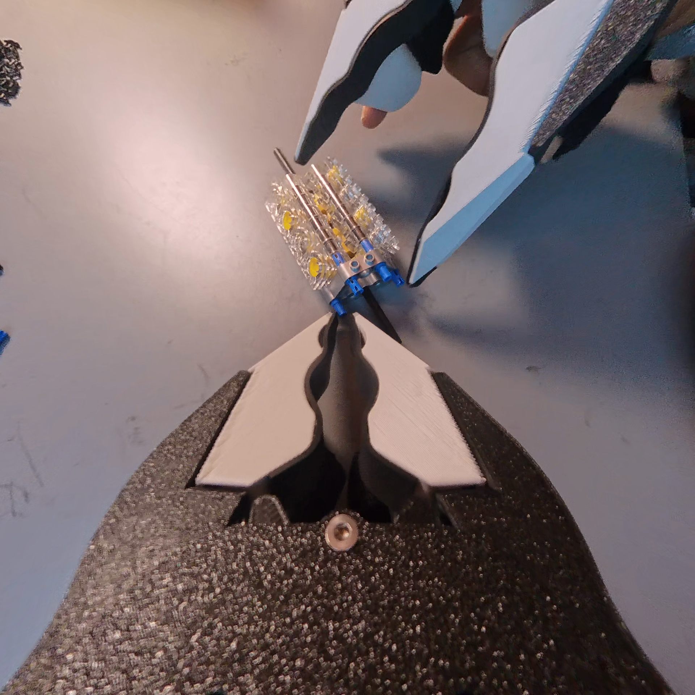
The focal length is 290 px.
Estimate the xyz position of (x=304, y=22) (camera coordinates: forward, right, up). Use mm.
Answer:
(230, -34, 256)

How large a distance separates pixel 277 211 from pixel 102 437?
0.479ft

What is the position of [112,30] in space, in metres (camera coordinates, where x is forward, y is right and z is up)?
(0.226, -0.182, 0.246)

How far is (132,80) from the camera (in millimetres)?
211

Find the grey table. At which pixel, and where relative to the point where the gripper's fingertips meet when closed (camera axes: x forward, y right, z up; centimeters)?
(131,226), offset (2.4, -13.1, 5.9)

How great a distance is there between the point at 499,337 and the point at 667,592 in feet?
0.42

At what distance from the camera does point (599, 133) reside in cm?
19.7

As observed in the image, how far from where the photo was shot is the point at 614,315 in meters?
0.16

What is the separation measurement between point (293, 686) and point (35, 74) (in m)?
0.37

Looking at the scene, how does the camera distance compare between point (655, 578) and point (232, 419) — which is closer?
point (232, 419)

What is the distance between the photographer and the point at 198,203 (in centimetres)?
18.2

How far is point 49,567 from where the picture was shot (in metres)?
0.13

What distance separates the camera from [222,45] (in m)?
0.22

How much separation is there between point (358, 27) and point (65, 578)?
27.2cm

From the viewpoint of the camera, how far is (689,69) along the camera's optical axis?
164 millimetres

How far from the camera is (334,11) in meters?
0.23

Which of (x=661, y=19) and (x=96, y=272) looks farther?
(x=96, y=272)

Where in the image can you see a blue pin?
(340, 308)

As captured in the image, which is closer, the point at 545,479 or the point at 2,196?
the point at 545,479
